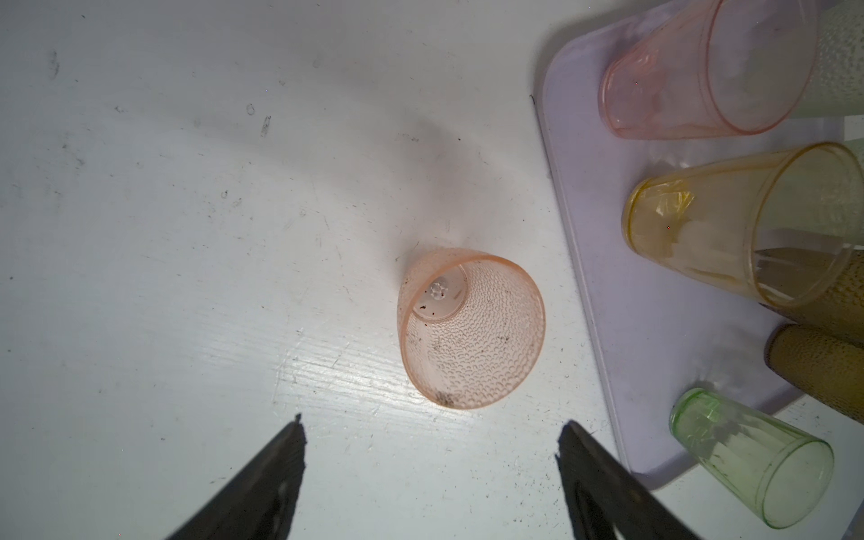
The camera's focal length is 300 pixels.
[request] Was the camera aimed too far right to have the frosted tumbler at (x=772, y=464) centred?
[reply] No.
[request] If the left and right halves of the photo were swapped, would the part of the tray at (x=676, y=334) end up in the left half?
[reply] Yes.
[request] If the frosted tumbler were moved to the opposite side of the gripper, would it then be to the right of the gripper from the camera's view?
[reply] No.
